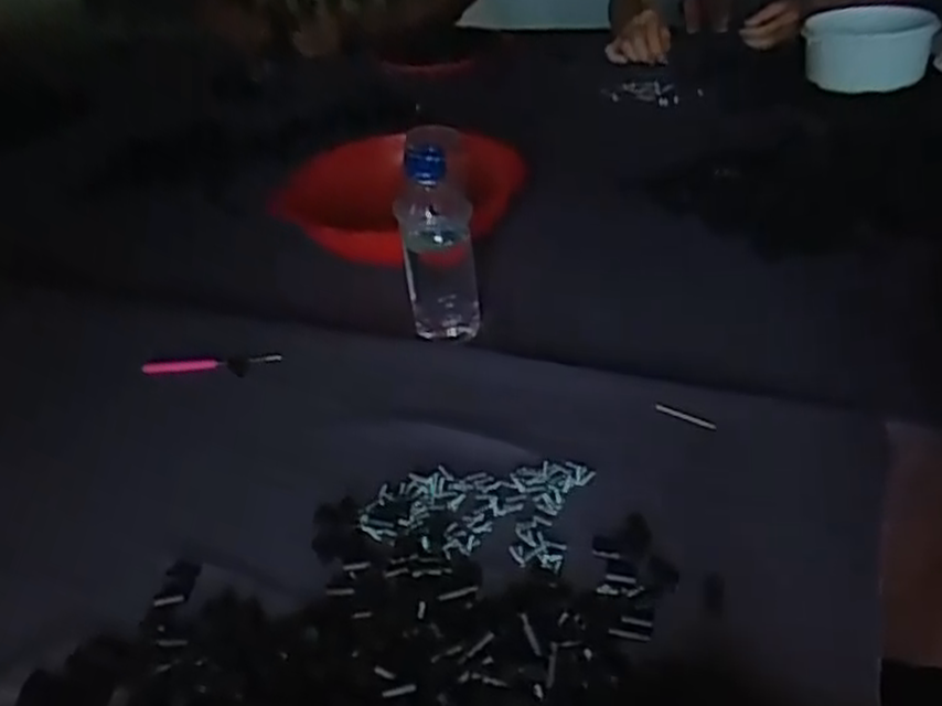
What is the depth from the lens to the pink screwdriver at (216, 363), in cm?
72.3
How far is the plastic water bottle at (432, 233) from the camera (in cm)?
71.9
